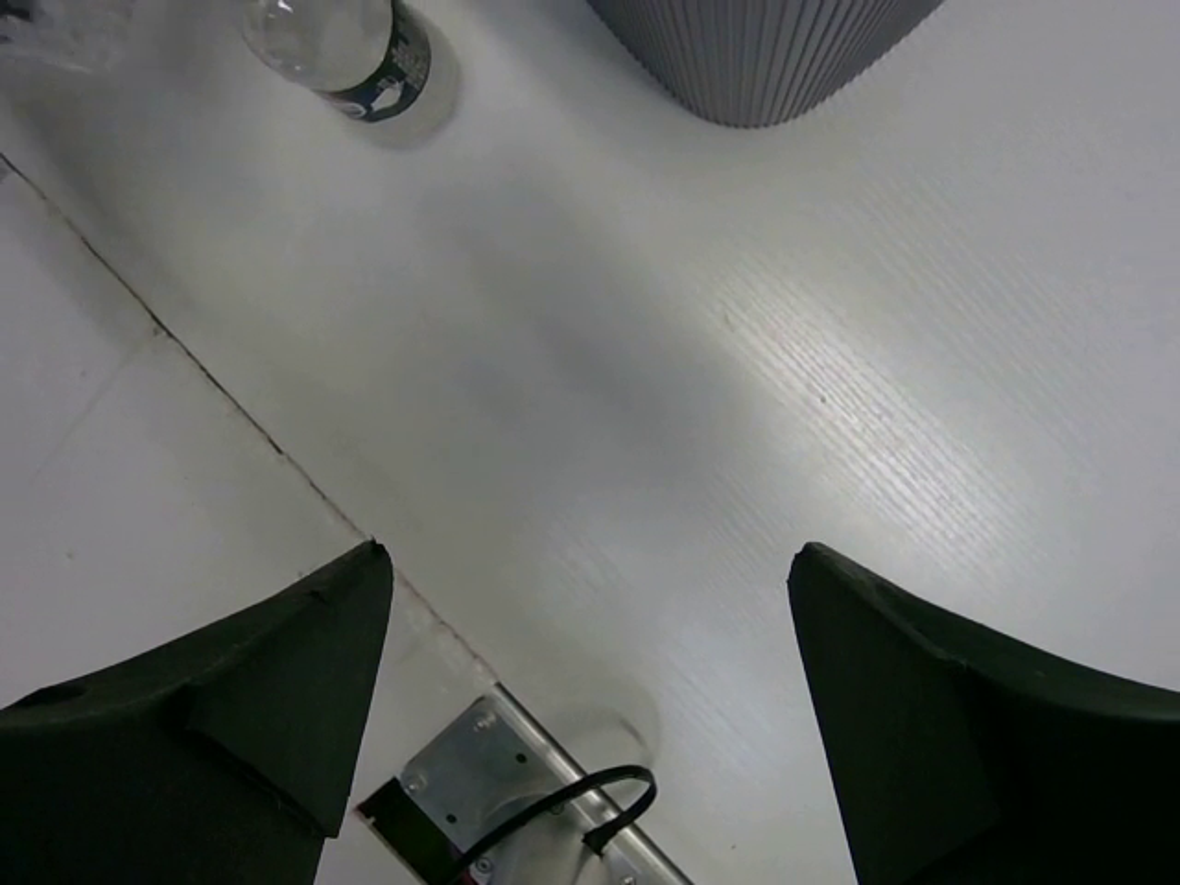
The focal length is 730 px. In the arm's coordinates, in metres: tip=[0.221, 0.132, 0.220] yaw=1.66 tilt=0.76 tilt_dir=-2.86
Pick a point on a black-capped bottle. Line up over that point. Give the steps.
Black-capped bottle: at (342, 41)
Going straight down, the gripper lands at: (673, 442)
Error right in the picture ~ -0.121 m
Error up in the picture ~ 0.165 m
Picture right, in the arm's axes = (cos(yaw), sin(yaw)) = (cos(1.66), sin(1.66)) = (-0.089, 0.996)
Picture up, in the arm's axes = (-sin(yaw), cos(yaw)) = (-0.996, -0.089)
Move = error right * picture right + error up * picture up = -0.121 * (-0.089, 0.996) + 0.165 * (-0.996, -0.089) = (-0.154, -0.135) m
New position = tip + move = (0.221, 0.132) + (-0.154, -0.135) = (0.067, -0.003) m
Distance to move = sqrt((-0.154)**2 + (-0.135)**2) = 0.205 m
Lined up already (within 0.02 m)? 0.205 >= 0.02, so no
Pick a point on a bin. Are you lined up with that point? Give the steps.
Bin: at (760, 52)
Going straight down, the gripper lands at: (673, 442)
Error right in the picture ~ 0.037 m
Error up in the picture ~ 0.147 m
Picture right, in the arm's axes = (cos(yaw), sin(yaw)) = (cos(1.66), sin(1.66)) = (-0.089, 0.996)
Picture up, in the arm's axes = (-sin(yaw), cos(yaw)) = (-0.996, -0.089)
Move = error right * picture right + error up * picture up = 0.037 * (-0.089, 0.996) + 0.147 * (-0.996, -0.089) = (-0.150, 0.024) m
New position = tip + move = (0.221, 0.132) + (-0.150, 0.024) = (0.071, 0.156) m
Distance to move = sqrt((-0.150)**2 + 0.024**2) = 0.152 m
Lined up (within 0.02 m)? 0.152 >= 0.02, so no
